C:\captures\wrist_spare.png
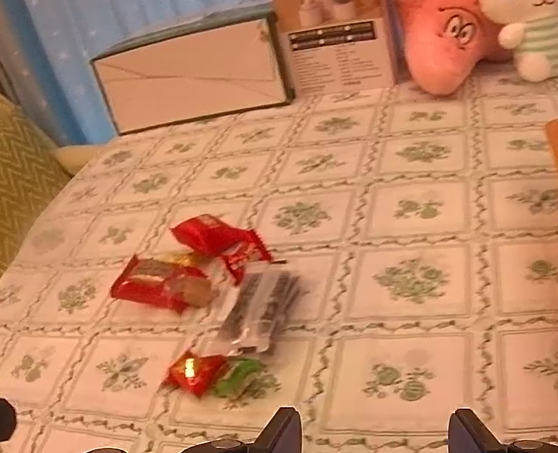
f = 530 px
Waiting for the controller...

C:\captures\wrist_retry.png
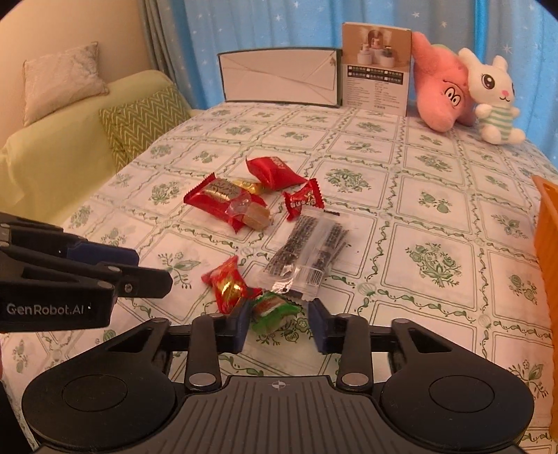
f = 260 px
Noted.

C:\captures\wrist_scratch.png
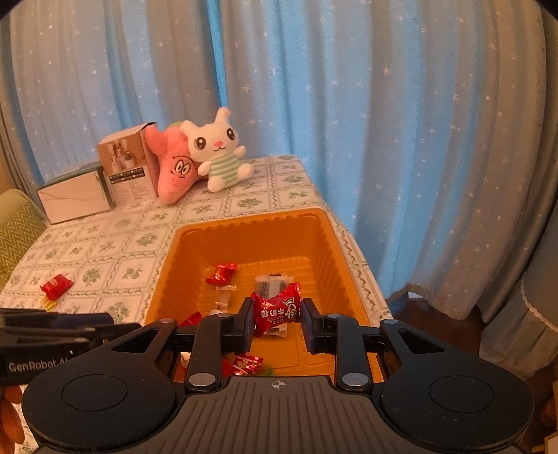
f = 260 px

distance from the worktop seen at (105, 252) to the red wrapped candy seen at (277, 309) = 18.6 inches
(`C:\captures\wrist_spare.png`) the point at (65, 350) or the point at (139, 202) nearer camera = the point at (65, 350)
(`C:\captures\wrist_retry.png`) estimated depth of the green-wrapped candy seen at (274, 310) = 6.4 inches
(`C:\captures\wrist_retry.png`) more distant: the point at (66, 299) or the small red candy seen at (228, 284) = the small red candy seen at (228, 284)
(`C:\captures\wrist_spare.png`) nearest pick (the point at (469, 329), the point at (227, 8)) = the point at (469, 329)
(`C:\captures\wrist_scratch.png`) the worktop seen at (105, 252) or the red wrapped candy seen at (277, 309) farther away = the worktop
